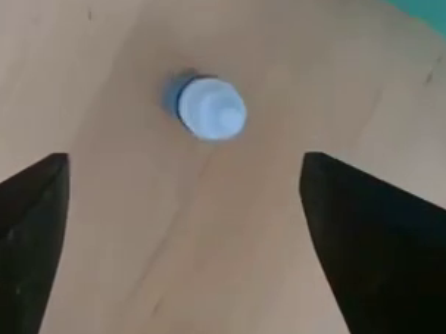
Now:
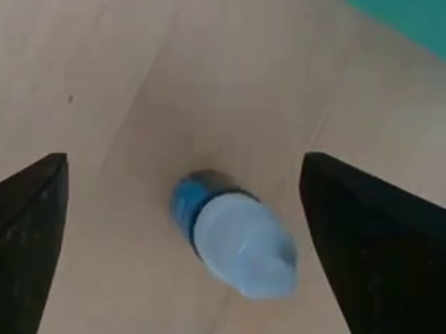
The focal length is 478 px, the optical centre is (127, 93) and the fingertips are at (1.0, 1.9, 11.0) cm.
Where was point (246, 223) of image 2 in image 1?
[211, 96]
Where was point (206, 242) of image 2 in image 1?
[186, 111]
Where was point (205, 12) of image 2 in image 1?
out of view
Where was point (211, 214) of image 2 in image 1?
[188, 92]
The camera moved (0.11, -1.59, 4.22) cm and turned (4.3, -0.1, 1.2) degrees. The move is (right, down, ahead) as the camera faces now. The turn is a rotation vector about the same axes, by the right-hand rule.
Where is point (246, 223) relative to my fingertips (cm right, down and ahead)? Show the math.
In image 1: (211, 96)
Lens distortion: small
Without the rotation = (211, 96) rotated by (-4.3, 0.1, -1.2) degrees = (213, 130)
Disparity in y = 130 − 223 = -93 px
Pixels from centre = 130 − 93 = 37 px
Depth = (focal length × move down − pixels from centre × move ahead) / disparity = (478 × (-1.59) − 37 × 4.22) / (-93) = (-760.02 − 156.14) / (-93) = -916.16 / (-93) = 9.9 cm
Right of the camera = (x − centre x) × depth / focal length = (246 − 127) × 9.9 / 478 = 2.5 cm
Down from the camera = (y − centre y) × depth / focal length = (223 − 93) × 9.9 / 478 = 2.7 cm
Offset = (right, down, depth) − fingertips = (2.5, 2.7, 9.9) − (1.0, 1.9, 11.0) = (1.5, 0.8, -1.1) cm
If I closed now, would that point be between the fingertips? yes
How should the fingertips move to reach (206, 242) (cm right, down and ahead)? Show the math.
In image 1: (186, 111)
Lens distortion: small
Without the rotation = (186, 111) rotated by (-4.3, 0.1, -1.2) degrees = (188, 146)
Disparity in y = 146 − 242 = -96 px
Pixels from centre = 146 − 93 = 53 px
Depth = (focal length × move down − pixels from centre × move ahead) / disparity = (478 × (-1.59) − 53 × 4.22) / (-96) = (-760.02 − 223.66) / (-96) = -983.68 / (-96) = 10.2 cm
Right of the camera = (x − centre x) × depth / focal length = (206 − 127) × 10.2 / 478 = 1.7 cm
Down from the camera = (y − centre y) × depth / focal length = (242 − 93) × 10.2 / 478 = 3.2 cm
Offset = (right, down, depth) − fingertips = (1.7, 3.2, 10.2) − (1.0, 1.9, 11.0) = (0.7, 1.3, -0.8) cm
If I closed now, would that point be between the fingertips? yes
